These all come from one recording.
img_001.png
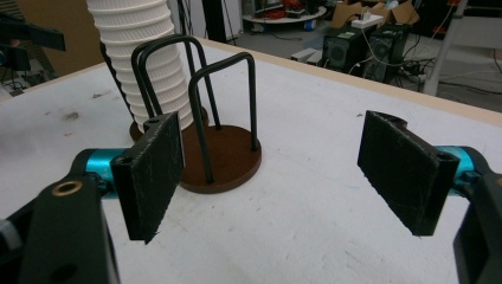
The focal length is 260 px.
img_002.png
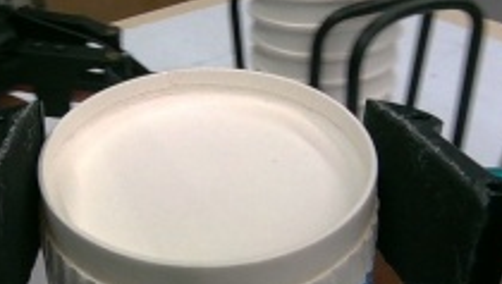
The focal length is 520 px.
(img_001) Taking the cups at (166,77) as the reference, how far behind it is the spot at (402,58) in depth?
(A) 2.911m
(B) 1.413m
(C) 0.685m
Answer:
(B)
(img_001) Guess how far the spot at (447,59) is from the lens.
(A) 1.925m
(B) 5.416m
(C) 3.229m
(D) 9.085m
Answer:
(A)
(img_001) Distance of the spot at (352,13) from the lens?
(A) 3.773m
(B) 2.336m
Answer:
(B)
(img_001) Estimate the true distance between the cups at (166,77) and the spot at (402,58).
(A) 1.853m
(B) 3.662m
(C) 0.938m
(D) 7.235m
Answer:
(A)
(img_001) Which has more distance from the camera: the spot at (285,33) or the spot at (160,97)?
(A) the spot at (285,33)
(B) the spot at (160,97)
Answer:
(A)
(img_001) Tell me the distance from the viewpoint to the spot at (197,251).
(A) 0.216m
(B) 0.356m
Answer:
(A)
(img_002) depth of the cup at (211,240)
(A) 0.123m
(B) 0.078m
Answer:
(B)
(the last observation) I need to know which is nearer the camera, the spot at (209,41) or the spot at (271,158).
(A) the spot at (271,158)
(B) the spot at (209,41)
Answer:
(A)
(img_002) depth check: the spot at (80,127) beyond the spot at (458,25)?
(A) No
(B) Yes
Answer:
(A)
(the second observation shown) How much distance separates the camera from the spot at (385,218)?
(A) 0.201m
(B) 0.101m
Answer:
(B)
